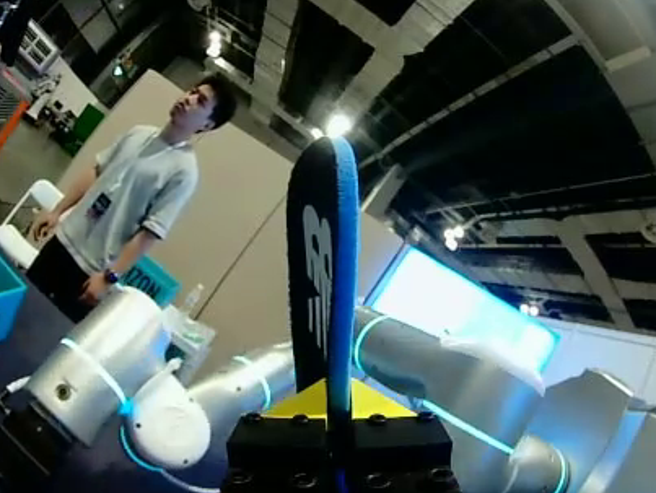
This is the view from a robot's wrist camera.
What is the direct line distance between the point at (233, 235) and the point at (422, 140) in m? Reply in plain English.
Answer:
The point at (422, 140) lies at a distance from the point at (233, 235) of about 6.51 m.
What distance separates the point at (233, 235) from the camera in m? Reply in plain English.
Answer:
The z-distance from the camera to the point at (233, 235) is 2.13 m.
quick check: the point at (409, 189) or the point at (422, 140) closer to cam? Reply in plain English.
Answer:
Between the point at (422, 140) and the point at (409, 189), the nearer to the camera turns out to be the point at (422, 140).
